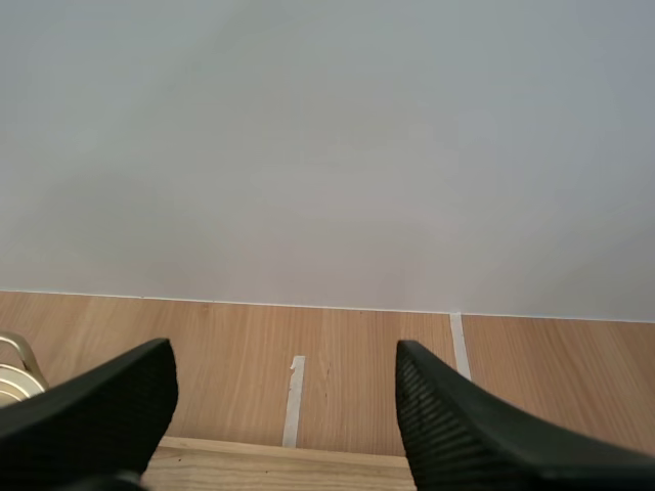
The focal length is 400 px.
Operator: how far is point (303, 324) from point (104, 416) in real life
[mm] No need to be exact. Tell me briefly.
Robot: Looks like 350 millimeters.
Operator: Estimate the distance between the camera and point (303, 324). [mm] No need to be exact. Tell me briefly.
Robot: About 426 millimeters from the camera.
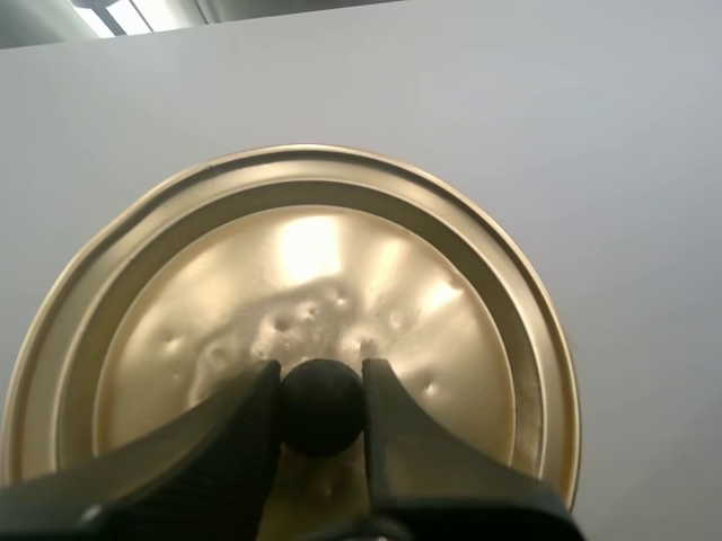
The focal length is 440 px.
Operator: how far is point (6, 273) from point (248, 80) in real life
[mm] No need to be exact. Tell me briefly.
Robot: Looks like 275 millimeters.
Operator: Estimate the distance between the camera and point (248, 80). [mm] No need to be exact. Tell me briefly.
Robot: About 406 millimeters from the camera.
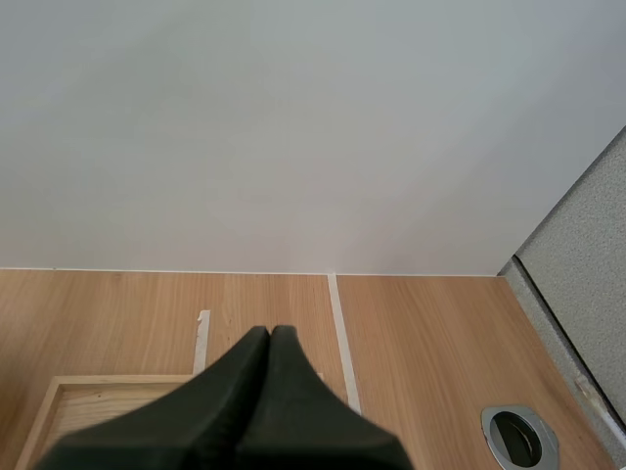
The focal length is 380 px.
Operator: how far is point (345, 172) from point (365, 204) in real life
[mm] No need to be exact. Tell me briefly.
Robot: Looks like 54 millimeters.
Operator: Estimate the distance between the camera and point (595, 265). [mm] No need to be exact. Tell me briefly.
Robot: About 423 millimeters from the camera.
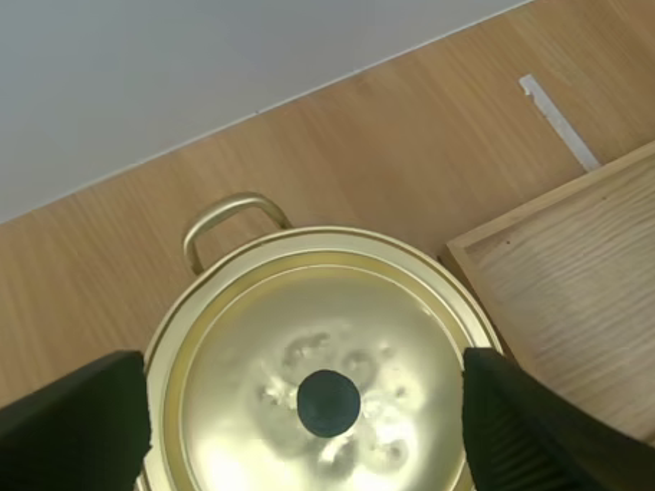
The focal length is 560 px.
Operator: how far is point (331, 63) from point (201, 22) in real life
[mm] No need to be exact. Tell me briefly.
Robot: Looks like 113 millimeters.
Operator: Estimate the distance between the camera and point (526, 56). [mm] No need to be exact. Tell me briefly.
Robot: About 408 millimeters from the camera.
